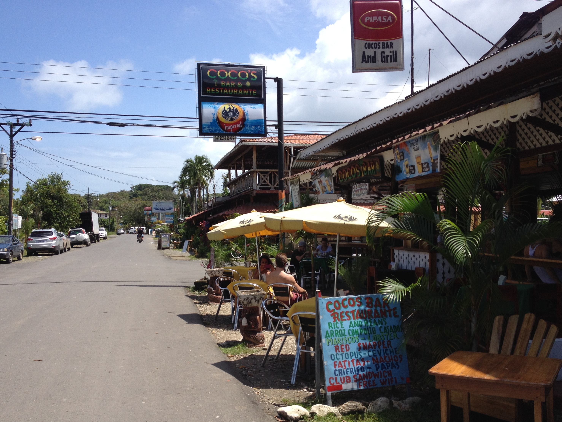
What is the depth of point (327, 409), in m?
4.840
